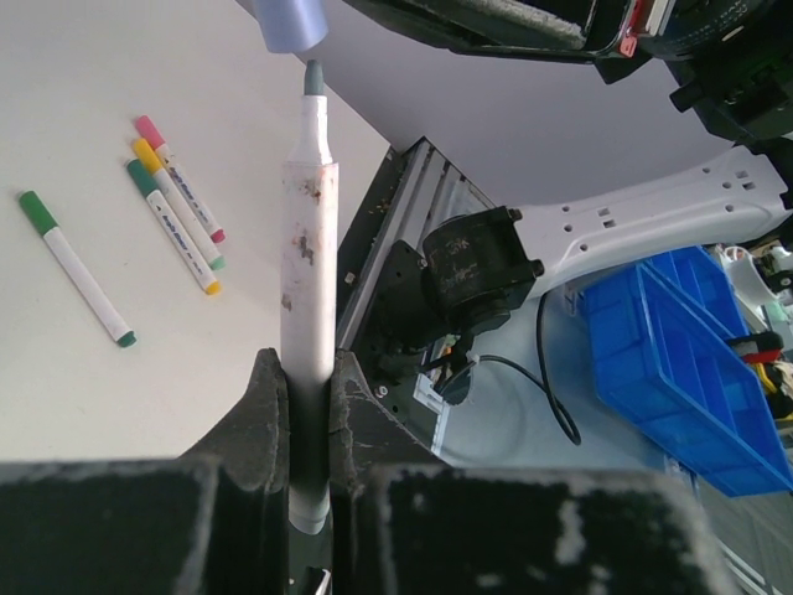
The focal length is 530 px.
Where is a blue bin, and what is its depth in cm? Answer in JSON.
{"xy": [669, 397], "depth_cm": 63.7}
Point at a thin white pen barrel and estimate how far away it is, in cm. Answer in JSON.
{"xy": [118, 329], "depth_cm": 34.9}
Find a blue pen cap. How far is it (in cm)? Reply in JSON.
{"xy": [293, 25], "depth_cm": 10.0}
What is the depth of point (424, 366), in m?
0.508
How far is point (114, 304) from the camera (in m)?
0.363
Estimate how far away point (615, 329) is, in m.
0.696
